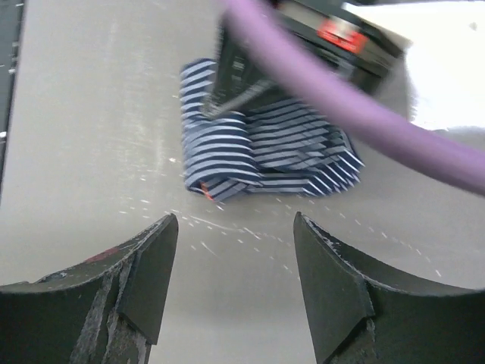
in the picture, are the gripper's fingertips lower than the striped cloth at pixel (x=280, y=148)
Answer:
Yes.
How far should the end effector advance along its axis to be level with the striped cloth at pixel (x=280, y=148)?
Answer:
90 millimetres ahead.
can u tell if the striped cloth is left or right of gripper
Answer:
Right, as far as I can tell.
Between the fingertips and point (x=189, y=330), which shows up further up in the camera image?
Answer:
In the camera image, the fingertips appear further up.
